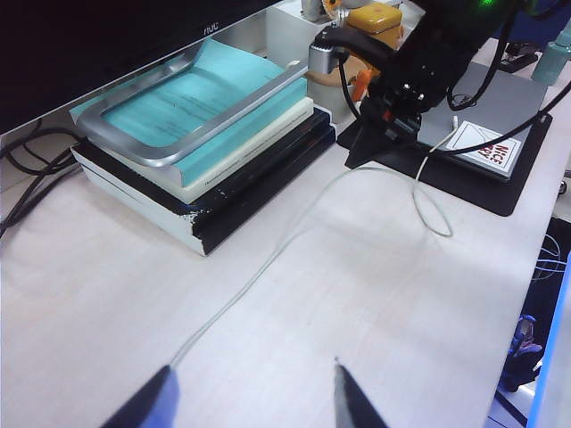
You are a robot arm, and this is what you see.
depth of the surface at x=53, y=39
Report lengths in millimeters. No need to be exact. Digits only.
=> 314
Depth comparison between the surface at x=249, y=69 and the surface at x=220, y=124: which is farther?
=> surface at x=249, y=69
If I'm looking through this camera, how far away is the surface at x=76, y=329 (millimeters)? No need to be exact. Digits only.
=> 396
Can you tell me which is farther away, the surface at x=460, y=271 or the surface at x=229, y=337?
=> surface at x=460, y=271
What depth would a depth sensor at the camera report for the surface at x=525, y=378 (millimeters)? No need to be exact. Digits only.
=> 1082
